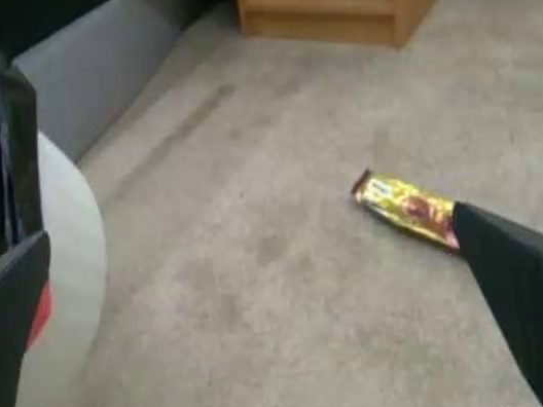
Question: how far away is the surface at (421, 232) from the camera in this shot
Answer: Roughly 64.6 centimeters.

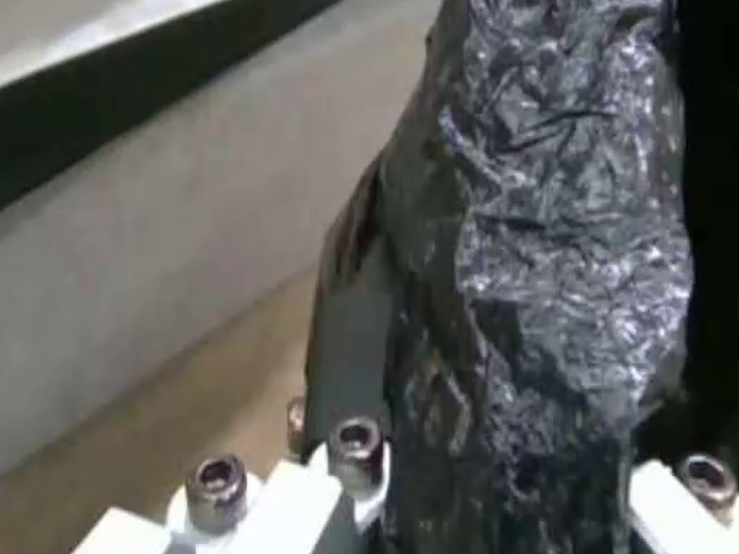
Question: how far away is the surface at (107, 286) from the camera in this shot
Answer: Roughly 38.4 centimeters.

